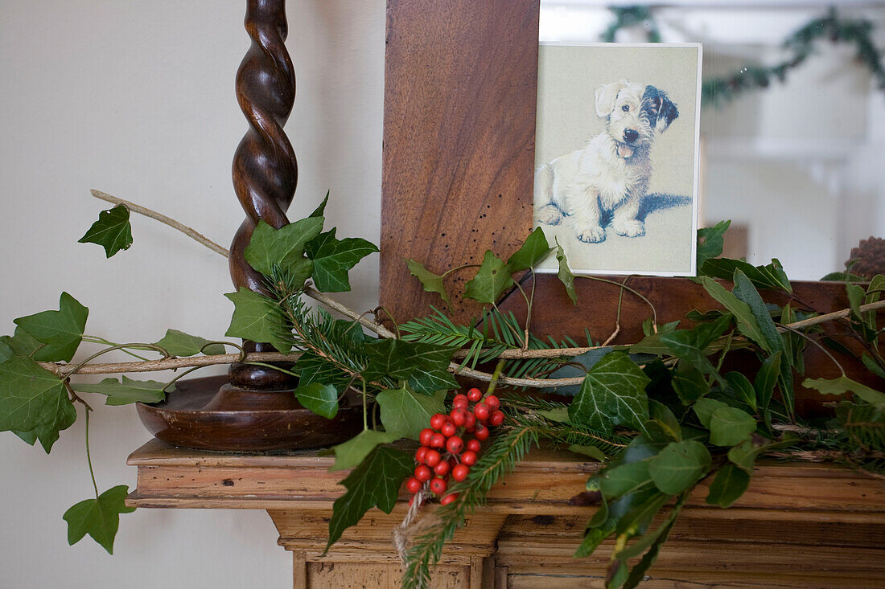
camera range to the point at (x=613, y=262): 0.51 meters
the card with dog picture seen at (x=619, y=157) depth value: 0.51 meters
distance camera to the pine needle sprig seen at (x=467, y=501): 0.38 meters
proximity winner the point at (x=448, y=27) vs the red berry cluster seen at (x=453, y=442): the red berry cluster seen at (x=453, y=442)
